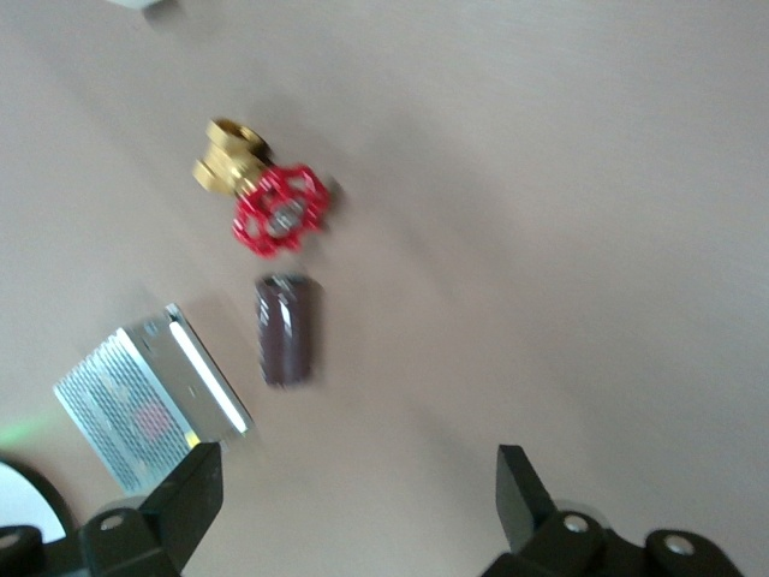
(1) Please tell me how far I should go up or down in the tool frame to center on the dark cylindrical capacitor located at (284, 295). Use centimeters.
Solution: The gripper should go 5.3 cm up.
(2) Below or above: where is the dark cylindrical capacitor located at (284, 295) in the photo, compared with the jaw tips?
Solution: The dark cylindrical capacitor located at (284, 295) appears above the jaw tips in the photo.
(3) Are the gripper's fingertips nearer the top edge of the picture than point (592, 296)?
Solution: No.
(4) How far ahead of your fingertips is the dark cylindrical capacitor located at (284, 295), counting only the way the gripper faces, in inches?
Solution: Approximately 3.9 in.
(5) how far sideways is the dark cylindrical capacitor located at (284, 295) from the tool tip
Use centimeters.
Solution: Should be 4.7 cm to the left.
